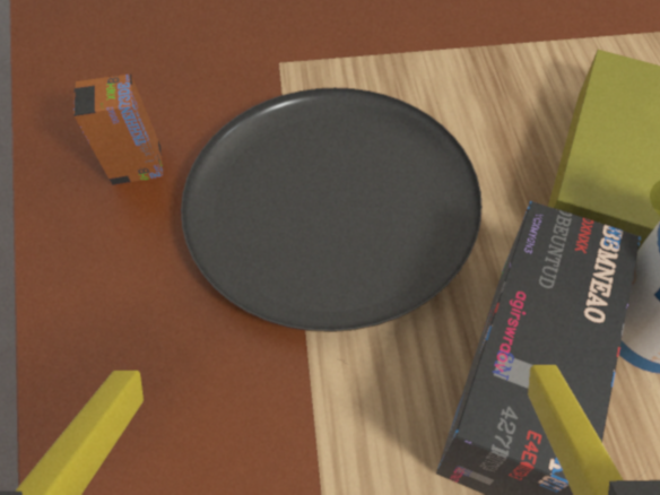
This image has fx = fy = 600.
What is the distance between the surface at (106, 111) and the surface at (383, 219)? 7 in
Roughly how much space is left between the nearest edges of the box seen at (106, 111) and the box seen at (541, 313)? 10 in
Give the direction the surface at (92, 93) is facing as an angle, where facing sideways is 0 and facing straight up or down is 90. 90°
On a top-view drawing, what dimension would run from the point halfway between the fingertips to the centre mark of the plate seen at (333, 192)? 8 in
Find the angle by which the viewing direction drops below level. 58°
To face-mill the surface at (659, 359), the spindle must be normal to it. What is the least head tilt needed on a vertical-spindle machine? 90°
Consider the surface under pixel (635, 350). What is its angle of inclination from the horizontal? 89°
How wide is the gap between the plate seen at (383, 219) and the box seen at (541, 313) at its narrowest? 1 in
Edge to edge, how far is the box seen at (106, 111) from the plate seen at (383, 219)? 1 in
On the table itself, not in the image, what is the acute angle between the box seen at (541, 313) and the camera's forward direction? 28°
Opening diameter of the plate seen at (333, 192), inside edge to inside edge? 8 in
